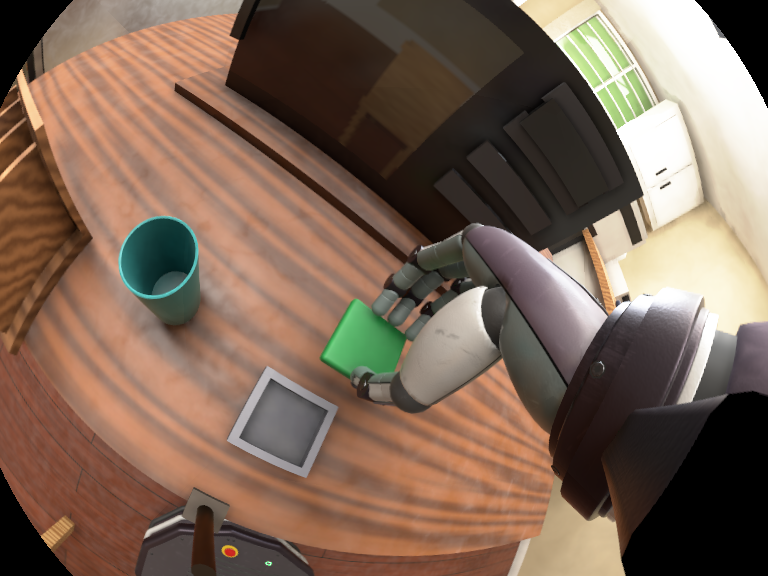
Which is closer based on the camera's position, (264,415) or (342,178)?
(264,415)

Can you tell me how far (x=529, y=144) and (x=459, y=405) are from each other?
14.05 inches

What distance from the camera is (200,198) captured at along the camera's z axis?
8.92 inches

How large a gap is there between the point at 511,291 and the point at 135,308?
281mm

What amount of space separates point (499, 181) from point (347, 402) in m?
0.31

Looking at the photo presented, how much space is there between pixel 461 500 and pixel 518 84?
53.9cm

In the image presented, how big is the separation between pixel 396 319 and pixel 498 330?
0.420 ft

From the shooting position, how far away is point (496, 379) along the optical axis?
409 mm

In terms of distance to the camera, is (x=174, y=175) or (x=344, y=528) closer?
(x=344, y=528)

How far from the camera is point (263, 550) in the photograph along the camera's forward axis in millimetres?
388

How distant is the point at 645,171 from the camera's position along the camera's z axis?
54.57 inches

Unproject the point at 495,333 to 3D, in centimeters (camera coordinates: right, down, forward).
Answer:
(3.6, 1.5, 7.7)

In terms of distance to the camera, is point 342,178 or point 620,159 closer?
point 620,159

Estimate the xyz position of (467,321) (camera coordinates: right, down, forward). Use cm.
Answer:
(2.7, 1.1, 8.0)

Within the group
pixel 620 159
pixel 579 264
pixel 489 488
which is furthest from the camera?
pixel 579 264

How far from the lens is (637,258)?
1.87 metres

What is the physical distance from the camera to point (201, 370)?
0.18 meters

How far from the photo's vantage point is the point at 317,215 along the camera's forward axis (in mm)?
315

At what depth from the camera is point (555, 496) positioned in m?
1.30

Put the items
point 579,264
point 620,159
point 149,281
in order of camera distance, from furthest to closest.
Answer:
point 579,264 > point 620,159 > point 149,281

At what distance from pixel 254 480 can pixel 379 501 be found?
0.463ft

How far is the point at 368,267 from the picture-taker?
1.091 feet

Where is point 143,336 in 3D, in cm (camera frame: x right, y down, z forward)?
(-21.5, 4.3, 15.4)
